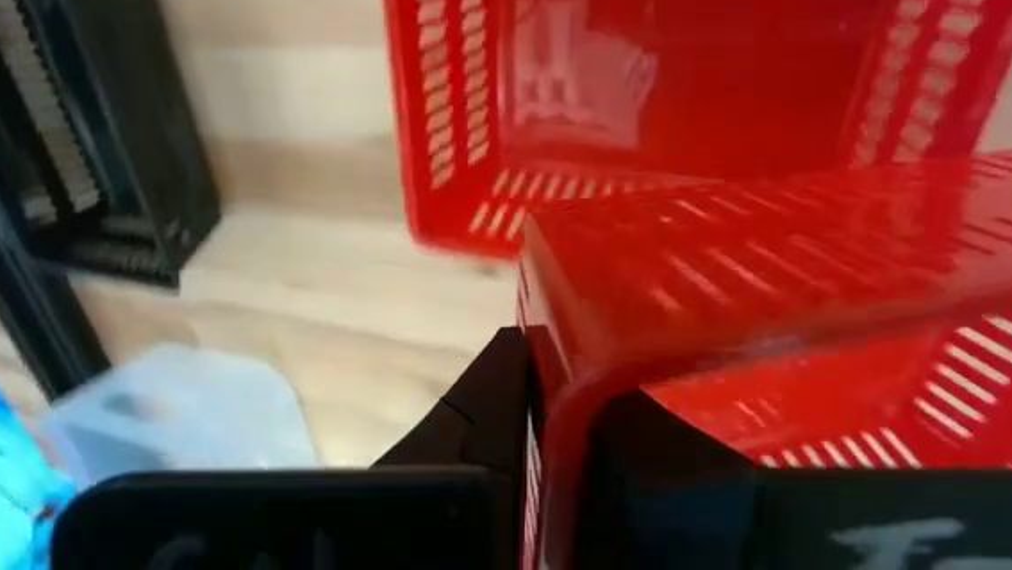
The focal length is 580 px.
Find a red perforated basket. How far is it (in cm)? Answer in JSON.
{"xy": [629, 59], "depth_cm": 20.3}
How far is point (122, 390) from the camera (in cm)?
36.3
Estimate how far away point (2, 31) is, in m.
0.29
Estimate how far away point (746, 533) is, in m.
0.04
